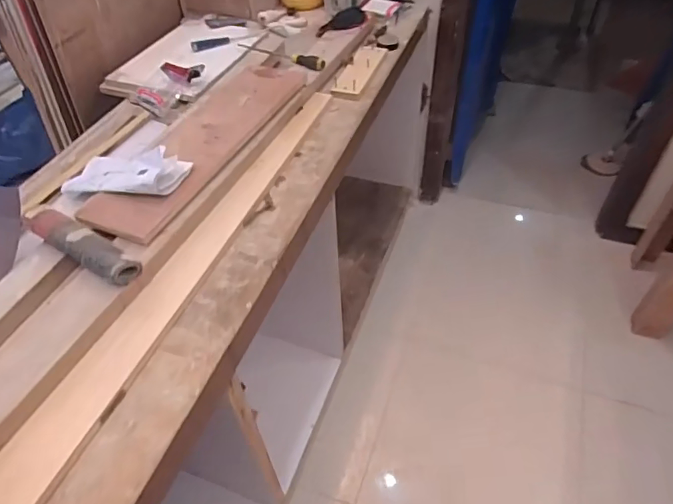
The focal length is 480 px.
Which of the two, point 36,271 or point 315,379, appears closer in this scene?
point 36,271

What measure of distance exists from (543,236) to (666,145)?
62.4cm

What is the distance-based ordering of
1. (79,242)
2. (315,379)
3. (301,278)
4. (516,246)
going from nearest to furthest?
(79,242), (301,278), (315,379), (516,246)

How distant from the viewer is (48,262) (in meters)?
0.833

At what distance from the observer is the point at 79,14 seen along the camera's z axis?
129.9cm

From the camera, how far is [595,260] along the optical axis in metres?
2.100

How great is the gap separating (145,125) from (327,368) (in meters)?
0.870

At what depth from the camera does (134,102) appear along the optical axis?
126.2 centimetres

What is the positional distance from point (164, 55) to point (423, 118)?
41.64 inches

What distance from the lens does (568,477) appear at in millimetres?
1469

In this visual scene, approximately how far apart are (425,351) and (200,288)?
3.921 ft

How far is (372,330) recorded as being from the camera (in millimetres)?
1881

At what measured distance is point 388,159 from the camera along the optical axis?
2.191 meters

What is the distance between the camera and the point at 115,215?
90.9 cm

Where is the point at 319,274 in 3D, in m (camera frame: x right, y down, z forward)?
(-0.047, 0.063, 1.313)

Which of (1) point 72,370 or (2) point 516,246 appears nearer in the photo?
(1) point 72,370

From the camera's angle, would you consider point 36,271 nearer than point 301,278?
Yes

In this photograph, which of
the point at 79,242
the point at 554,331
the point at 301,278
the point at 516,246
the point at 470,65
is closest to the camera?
the point at 79,242

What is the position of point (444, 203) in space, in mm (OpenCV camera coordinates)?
(519, -232, 2322)

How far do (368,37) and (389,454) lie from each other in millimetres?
1322

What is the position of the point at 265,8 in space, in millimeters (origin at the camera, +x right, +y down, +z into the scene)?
(-251, -859, 1694)

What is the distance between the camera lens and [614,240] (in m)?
2.112

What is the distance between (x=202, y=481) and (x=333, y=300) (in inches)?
23.08
